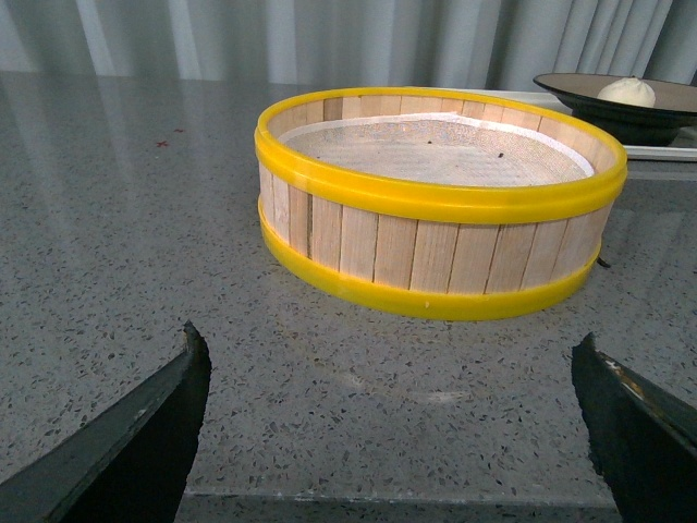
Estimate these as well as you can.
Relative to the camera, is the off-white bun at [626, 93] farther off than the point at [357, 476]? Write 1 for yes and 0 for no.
1
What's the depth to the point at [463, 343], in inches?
Around 7.8 in.
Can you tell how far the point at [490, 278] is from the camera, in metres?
Around 0.200 m.
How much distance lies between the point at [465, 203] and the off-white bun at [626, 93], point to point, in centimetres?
Around 36.9 cm.
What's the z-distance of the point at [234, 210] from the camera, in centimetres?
Around 30.3 cm.
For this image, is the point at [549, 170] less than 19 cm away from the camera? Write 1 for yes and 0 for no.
0
